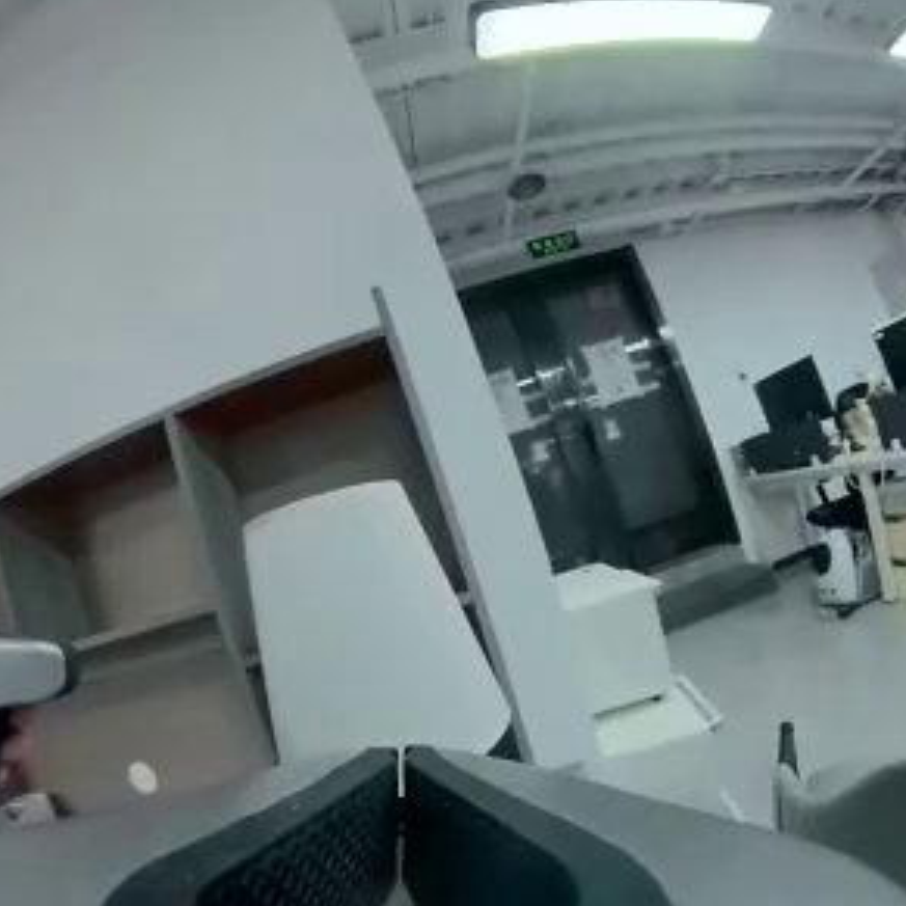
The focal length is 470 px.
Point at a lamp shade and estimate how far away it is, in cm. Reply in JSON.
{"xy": [368, 639], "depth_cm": 25.7}
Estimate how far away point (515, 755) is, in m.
0.453
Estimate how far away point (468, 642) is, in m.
0.289
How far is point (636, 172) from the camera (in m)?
2.471
